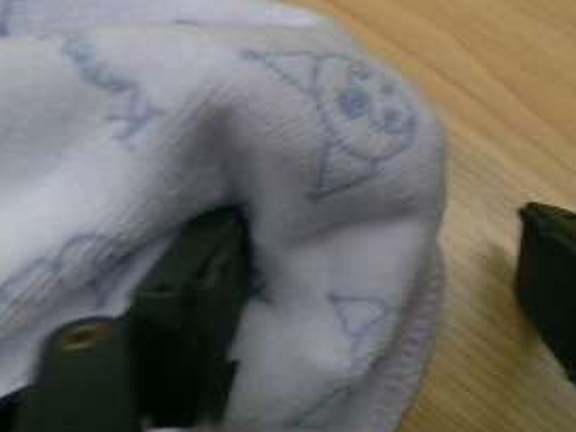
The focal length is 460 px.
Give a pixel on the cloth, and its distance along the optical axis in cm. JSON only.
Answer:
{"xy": [317, 162], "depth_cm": 7.9}

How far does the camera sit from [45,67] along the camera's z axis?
0.272 ft

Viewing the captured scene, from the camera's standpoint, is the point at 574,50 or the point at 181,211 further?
the point at 574,50

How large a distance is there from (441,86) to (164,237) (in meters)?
0.087

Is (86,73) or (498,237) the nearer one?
(86,73)

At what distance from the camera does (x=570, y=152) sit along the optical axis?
0.378 feet

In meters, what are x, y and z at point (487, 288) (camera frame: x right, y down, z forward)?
(0.049, 0.018, 0.108)

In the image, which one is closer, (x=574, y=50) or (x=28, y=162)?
(x=28, y=162)

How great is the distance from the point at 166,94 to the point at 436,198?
5.1 cm

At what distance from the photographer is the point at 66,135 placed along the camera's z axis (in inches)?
3.34

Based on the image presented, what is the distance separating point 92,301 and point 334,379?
46mm

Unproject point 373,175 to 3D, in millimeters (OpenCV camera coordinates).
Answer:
(15, -7, 80)

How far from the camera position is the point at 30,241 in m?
0.084

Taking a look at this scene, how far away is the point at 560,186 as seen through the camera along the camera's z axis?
11.2 cm

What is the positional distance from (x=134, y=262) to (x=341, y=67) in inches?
2.03

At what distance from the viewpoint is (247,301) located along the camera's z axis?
9.3cm

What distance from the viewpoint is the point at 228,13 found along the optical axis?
0.330 feet

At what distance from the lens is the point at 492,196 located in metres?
0.114
